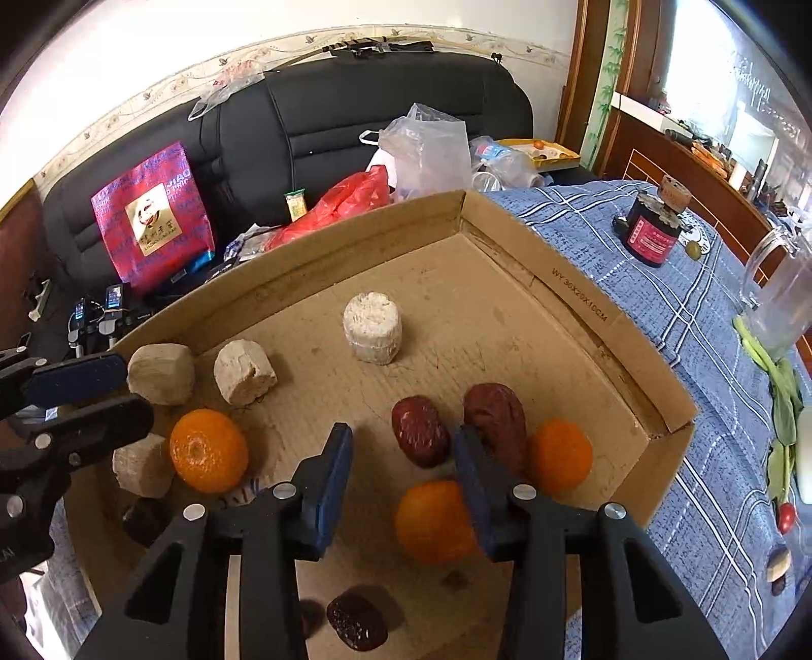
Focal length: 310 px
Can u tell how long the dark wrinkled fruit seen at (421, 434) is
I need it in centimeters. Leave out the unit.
3.1
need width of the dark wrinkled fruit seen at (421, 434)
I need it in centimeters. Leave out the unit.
1.9
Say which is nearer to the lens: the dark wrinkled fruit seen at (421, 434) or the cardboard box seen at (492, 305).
dark wrinkled fruit
